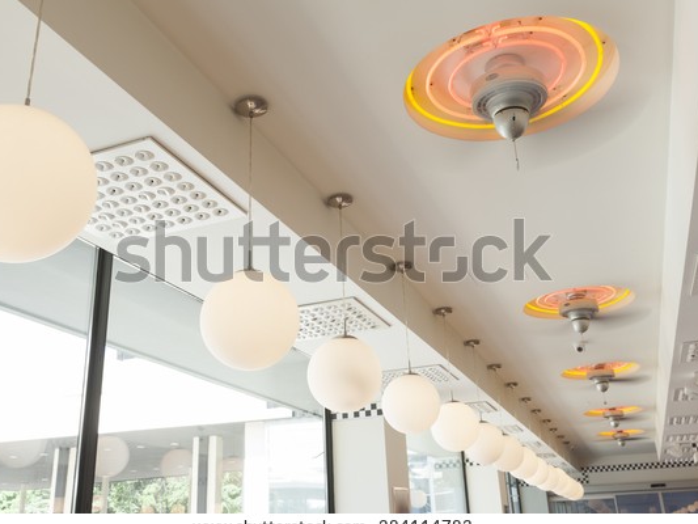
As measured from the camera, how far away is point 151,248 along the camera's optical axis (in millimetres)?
2364

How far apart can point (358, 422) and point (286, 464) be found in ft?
2.29

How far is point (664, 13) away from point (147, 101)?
1363mm

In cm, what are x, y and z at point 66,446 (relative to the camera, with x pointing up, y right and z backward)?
(-64, -99, -230)

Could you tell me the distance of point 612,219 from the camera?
9.90 ft

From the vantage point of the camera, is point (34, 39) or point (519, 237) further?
point (519, 237)

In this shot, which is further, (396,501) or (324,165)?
(396,501)

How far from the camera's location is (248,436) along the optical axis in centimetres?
372

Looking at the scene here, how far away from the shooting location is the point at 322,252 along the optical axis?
8.38ft

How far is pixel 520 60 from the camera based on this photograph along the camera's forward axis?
2.06 meters

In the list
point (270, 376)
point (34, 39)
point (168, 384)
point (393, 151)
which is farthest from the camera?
point (270, 376)

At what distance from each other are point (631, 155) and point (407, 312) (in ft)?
4.65

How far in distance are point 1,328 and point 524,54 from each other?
73.1 inches

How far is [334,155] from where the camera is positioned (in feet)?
7.94

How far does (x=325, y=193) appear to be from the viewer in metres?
2.68

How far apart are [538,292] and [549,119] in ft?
6.06

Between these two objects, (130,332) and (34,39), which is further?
(130,332)

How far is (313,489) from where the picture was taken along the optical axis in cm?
454

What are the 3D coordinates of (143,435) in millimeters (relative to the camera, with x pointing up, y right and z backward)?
(-713, -845, -2715)

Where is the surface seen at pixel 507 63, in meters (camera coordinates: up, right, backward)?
(0.61, 0.48, -2.06)

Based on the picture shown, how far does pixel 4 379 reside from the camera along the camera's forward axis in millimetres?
2124

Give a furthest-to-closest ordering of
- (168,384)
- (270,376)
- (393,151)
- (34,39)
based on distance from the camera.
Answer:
(270,376)
(168,384)
(393,151)
(34,39)

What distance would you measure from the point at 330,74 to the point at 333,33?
18cm
